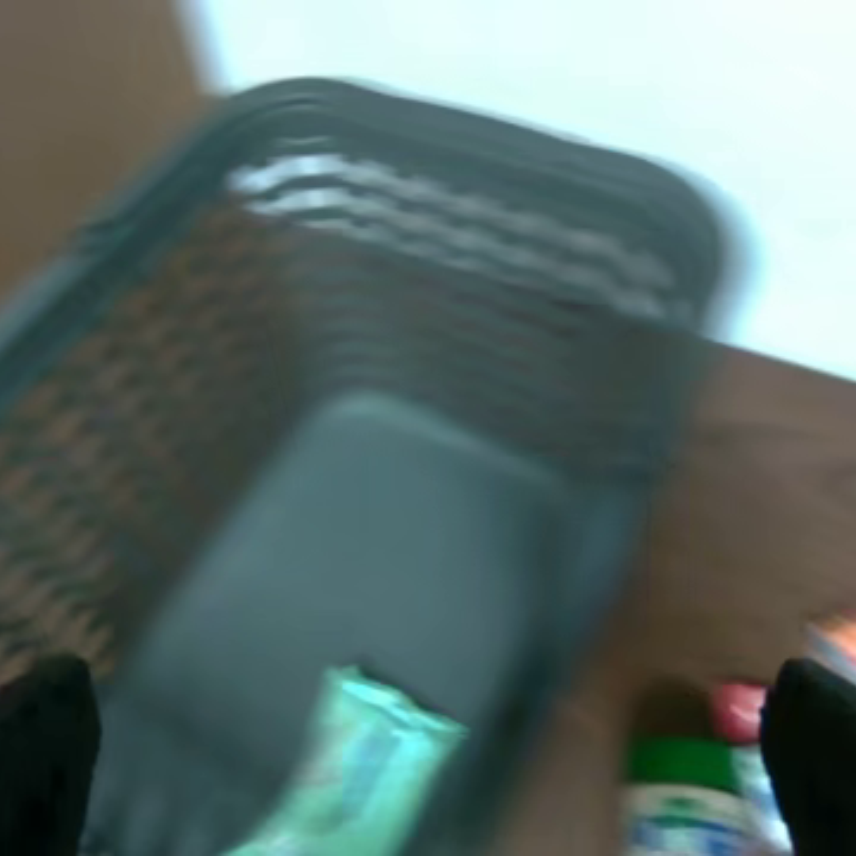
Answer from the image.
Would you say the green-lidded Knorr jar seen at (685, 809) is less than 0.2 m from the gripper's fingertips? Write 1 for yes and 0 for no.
0
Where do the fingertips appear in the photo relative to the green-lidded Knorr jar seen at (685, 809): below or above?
In the photo, the fingertips are above the green-lidded Knorr jar seen at (685, 809).
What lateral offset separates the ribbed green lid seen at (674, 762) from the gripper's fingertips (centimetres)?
Close to 13.9 cm to the right.
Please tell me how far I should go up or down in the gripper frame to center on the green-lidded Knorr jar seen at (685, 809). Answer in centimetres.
Shift 29.2 cm down.
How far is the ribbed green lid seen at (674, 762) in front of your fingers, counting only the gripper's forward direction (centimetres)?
About 23.5 cm, forward only.
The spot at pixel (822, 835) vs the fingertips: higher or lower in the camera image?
In the camera image, the spot at pixel (822, 835) appears lower than the fingertips.
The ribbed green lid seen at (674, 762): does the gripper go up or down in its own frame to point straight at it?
The gripper should go down.
